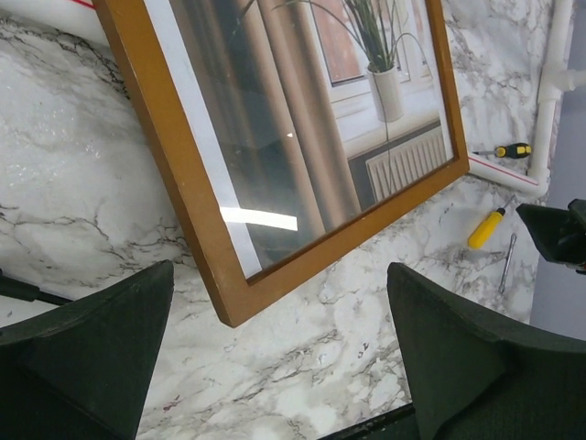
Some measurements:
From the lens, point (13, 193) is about 0.20 m away.
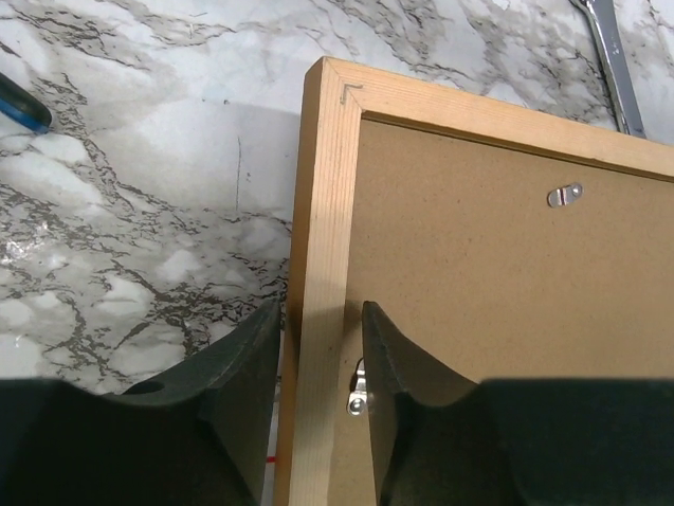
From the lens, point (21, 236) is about 0.15 m away.
